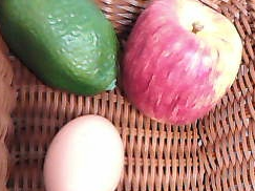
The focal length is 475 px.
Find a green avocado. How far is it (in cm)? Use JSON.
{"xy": [57, 31], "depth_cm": 26.8}
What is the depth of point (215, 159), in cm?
32.4
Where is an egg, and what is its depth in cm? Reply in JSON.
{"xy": [83, 165], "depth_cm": 25.6}
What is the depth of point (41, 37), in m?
0.269
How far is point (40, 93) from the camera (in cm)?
30.7
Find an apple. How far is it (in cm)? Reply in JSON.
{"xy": [180, 59], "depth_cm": 27.0}
